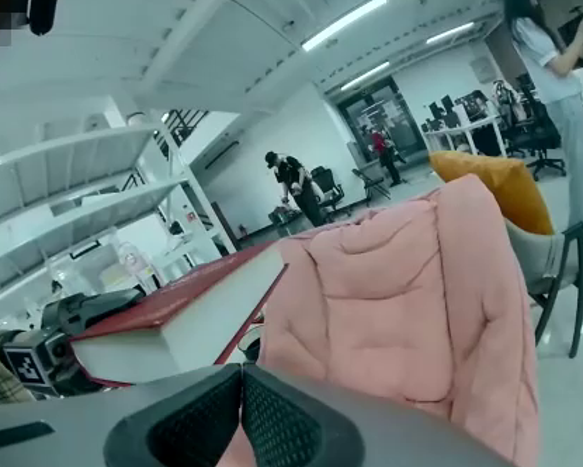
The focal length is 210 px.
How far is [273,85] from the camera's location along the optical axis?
11.019ft

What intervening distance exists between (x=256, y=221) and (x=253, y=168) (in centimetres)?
134.6

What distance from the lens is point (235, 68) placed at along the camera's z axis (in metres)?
2.62

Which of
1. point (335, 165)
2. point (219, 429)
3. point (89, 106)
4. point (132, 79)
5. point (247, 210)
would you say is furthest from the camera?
point (247, 210)

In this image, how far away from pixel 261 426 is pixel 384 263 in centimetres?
53.7

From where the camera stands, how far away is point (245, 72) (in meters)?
2.85

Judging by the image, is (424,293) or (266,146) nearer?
(424,293)

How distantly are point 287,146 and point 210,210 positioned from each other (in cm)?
386.3

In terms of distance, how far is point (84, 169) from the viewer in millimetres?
1005

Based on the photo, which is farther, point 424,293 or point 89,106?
point 89,106

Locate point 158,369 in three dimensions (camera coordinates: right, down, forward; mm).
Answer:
(-86, 91, 106)

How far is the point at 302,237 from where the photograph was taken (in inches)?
28.84

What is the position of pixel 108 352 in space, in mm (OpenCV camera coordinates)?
(-139, 92, 110)

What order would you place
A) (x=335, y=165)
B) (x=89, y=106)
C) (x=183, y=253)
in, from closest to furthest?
(x=183, y=253)
(x=89, y=106)
(x=335, y=165)

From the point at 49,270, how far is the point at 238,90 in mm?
3773

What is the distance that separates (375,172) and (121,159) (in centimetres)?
440.3

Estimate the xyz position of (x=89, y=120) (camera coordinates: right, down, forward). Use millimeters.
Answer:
(-2748, -1752, 2019)

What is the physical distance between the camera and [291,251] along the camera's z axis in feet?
2.32

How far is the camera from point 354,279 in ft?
1.94

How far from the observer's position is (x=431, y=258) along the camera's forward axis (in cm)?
49.7

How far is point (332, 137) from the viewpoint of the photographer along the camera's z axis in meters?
4.46

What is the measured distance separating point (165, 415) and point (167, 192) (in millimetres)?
1595

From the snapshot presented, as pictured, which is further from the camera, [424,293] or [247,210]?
[247,210]
